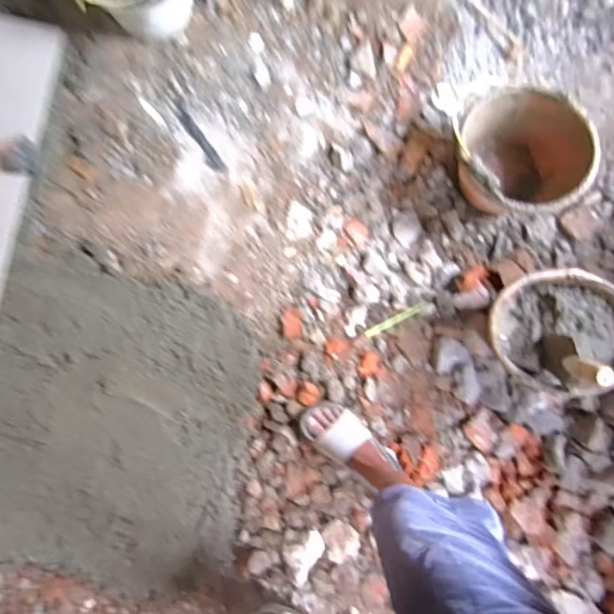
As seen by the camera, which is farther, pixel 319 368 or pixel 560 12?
pixel 560 12

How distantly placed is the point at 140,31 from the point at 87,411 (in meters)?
0.917

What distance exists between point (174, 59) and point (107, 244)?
0.485m

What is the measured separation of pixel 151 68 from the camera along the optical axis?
1.178m

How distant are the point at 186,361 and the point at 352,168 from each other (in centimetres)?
61.7

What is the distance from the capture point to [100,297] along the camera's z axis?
43.72 inches

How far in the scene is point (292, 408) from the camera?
1144 millimetres

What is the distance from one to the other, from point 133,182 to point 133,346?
397 millimetres

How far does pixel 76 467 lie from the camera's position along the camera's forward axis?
1.108 meters

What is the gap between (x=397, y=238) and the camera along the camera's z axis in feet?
4.004

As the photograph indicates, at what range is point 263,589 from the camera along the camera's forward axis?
3.681 feet

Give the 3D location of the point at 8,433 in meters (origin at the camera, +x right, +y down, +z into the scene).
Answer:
(-0.672, 0.284, 1.093)

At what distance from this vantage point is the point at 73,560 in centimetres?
109.8

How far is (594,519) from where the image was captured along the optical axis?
1217 mm

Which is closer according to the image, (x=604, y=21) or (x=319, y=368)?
(x=319, y=368)

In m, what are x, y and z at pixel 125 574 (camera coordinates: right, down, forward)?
(-0.409, 0.599, 1.115)

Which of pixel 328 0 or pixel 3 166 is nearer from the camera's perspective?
pixel 3 166

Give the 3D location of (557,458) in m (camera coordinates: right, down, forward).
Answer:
(0.593, 0.358, 1.195)

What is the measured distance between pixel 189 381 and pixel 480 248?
2.582ft

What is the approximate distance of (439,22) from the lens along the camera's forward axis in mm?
1244

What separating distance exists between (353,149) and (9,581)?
1.289m
